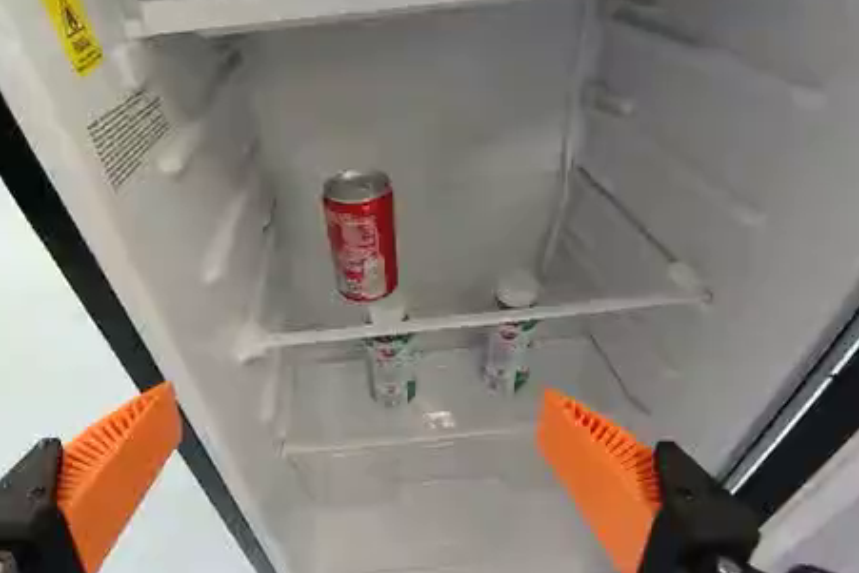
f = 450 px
**Give me the range from the camera to the red can. Don't use digits.**
Thirty-five centimetres

**11 centimetres wide hole, the red can pass or not
Write 1 for yes and 0 for no.**
1

**Length of the red can? Don't use digits.**
Eleven centimetres

**What distance separates the red can @ x=357, y=198 from the fridge @ x=637, y=56? Don't use digits.**
Thirty-two centimetres

